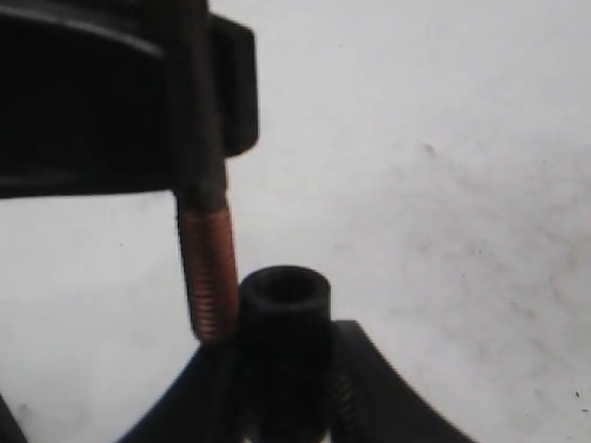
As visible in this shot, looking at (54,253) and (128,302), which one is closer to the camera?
(128,302)

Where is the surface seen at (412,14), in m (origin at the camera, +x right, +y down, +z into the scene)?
(0.105, -0.186, 0.517)

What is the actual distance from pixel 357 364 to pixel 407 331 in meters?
0.23

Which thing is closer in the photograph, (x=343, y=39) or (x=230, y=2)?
(x=343, y=39)

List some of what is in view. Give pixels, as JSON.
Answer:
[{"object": "black sleeve", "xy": [286, 302]}]

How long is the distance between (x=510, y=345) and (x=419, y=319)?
4.7cm

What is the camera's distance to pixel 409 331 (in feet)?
1.04

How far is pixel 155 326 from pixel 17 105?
289 mm

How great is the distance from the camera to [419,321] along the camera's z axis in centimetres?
32.0

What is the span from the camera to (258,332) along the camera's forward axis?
10.6 cm

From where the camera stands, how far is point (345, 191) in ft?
1.30

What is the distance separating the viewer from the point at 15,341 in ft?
1.25

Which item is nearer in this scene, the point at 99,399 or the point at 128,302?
the point at 99,399

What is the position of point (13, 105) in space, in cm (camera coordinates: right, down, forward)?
(-4.4, -1.8, 8.9)

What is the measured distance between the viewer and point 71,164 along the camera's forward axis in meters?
0.09

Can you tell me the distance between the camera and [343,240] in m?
0.37

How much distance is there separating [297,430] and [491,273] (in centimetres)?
24.1

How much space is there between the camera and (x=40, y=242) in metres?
0.44
